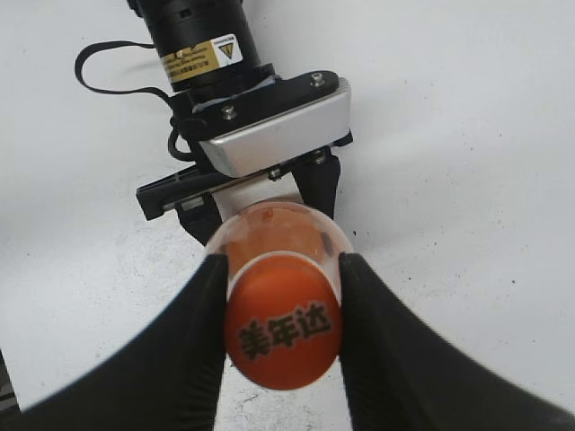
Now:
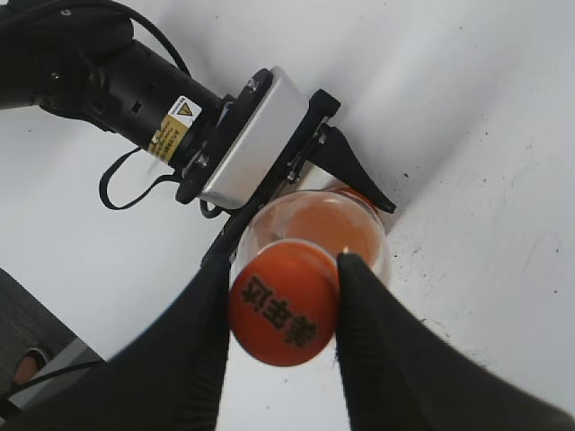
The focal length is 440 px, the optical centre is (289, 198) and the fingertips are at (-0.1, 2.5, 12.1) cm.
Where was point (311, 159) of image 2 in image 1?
[295, 168]
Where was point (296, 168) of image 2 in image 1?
[282, 169]
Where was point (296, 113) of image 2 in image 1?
[335, 131]
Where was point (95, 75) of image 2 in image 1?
out of view
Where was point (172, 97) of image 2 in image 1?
[223, 29]
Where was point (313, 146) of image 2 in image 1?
[308, 161]
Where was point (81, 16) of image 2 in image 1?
out of view
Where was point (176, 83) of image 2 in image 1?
[235, 19]
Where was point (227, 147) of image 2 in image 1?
[260, 118]
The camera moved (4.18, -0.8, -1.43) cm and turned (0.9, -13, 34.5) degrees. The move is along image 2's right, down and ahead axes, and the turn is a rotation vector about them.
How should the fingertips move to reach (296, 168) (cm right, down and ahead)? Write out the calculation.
Match in image 1: (282, 169)
Lens distortion: small
With the camera's turn undone = (282, 169) rotated by (-0.9, 13, -34.5) degrees = (363, 155)
Disparity in x = 363 − 296 = 67 px
Pixels from centre = 363 − 289 = 74 px
Depth = (focal length × move right − pixels from centre × move ahead) ÷ disparity = (440 × 4.18 − 74 × (-1.43)) ÷ 67 = (1839.2 − (-105.82)) ÷ 67 = 1945.02 ÷ 67 = 29.0 cm
Right of the camera = (x − centre x) × depth ÷ focal length = (296 − 289) × 29.0 ÷ 440 = 0.5 cm
Down from the camera = (y − centre y) × depth ÷ focal length = (168 − 198) × 29.0 ÷ 440 = -2.0 cm
Offset = (right, down, depth) − fingertips = (0.5, -2.0, 29.0) − (-0.1, 2.5, 12.1) = (0.6, -4.5, 16.9) cm
Between the fingers? no
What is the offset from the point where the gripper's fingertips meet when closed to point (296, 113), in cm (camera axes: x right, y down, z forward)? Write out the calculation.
Match in image 1: (335, 131)
Lens distortion: small
With the camera's turn undone = (335, 131) rotated by (-0.9, 13, -34.5) degrees = (387, 91)
Disparity in x = 387 − 296 = 91 px
Pixels from centre = 387 − 289 = 98 px
Depth = (focal length × move right − pixels from centre × move ahead) ÷ disparity = (440 × 4.18 − 98 × (-1.43)) ÷ 91 = (1839.2 − (-140.14)) ÷ 91 = 1979.34 ÷ 91 = 21.8 cm
Right of the camera = (x − centre x) × depth ÷ focal length = (296 − 289) × 21.8 ÷ 440 = 0.3 cm
Down from the camera = (y − centre y) × depth ÷ focal length = (113 − 198) × 21.8 ÷ 440 = -4.2 cm
Offset = (right, down, depth) − fingertips = (0.3, -4.2, 21.8) − (-0.1, 2.5, 12.1) = (0.4, -6.7, 9.7) cm
Between the fingers? no
